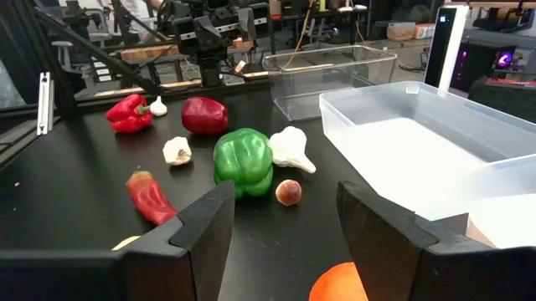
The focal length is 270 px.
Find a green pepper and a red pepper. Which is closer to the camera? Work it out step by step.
Green pepper: at (243, 150), depth ~ 31.2 cm
Red pepper: at (129, 116), depth ~ 52.1 cm
Comparison: 31.2 < 52.1
Closer: green pepper
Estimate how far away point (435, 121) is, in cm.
43.7
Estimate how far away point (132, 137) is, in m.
0.52
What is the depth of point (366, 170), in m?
0.33
